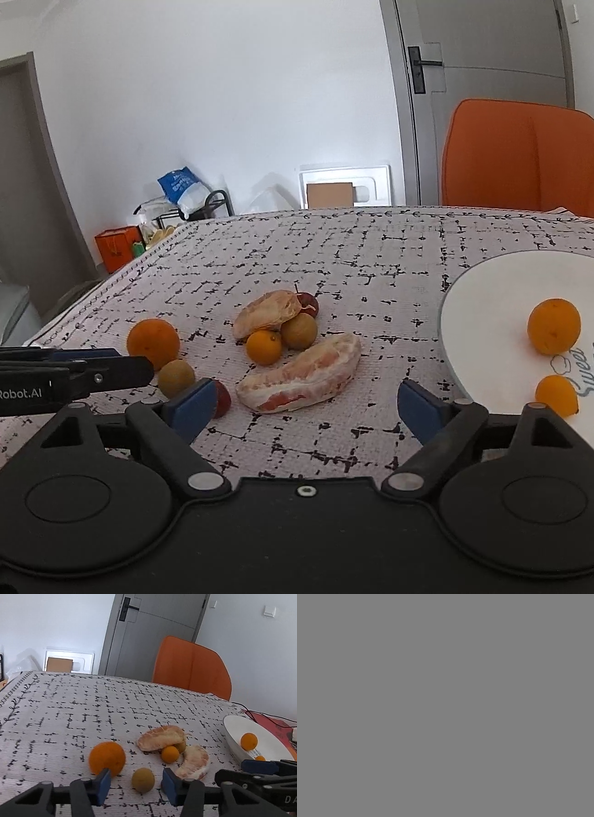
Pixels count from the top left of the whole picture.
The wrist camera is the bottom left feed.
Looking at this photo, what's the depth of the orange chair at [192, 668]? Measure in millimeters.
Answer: Around 813 mm.
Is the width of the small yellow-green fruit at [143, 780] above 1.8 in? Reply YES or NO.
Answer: NO
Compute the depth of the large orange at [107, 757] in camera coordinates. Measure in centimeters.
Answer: That's 18.1 cm.
